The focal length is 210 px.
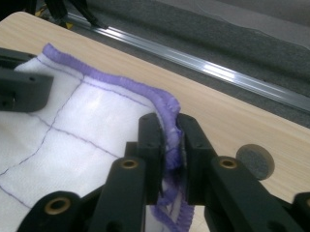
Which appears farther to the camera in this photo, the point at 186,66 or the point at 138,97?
the point at 186,66

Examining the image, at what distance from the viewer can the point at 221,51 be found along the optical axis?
3.995ft

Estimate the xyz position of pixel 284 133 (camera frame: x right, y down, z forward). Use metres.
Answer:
(0.182, 0.025, 0.304)

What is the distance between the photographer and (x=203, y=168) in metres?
0.075

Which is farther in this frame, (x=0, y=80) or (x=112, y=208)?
(x=0, y=80)

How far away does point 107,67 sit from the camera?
0.366 m

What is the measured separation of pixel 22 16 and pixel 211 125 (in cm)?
44.6

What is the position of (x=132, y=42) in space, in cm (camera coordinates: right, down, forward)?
(-13.7, -43.9, 125.7)

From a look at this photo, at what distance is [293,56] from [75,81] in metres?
1.377

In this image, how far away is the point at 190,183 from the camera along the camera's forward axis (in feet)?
0.253

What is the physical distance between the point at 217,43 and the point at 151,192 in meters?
1.308

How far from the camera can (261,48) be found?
1229 mm

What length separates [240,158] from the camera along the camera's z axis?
28.7 centimetres

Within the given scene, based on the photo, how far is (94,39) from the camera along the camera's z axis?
4.252 ft

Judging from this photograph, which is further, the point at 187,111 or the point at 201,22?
the point at 201,22

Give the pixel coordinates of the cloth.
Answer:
[39, 145]

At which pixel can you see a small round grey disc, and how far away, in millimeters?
(255, 160), 288 millimeters

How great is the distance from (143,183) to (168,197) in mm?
34

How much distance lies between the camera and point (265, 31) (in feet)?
4.249
